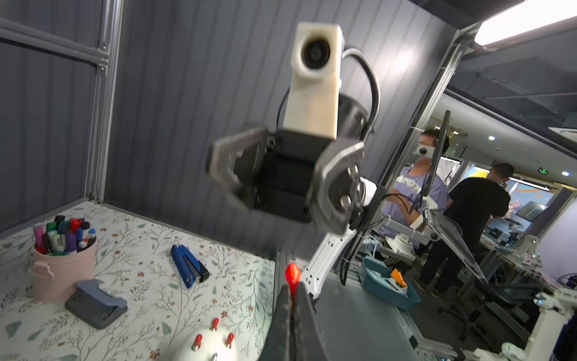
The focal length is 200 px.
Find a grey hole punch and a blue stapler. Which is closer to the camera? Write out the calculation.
Grey hole punch: at (95, 304), depth ≈ 43.9 cm
Blue stapler: at (189, 266), depth ≈ 60.6 cm
Depths: 43.9 < 60.6
Answer: grey hole punch
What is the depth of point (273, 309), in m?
0.616
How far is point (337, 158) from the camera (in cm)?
12.9
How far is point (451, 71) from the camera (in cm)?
65.2
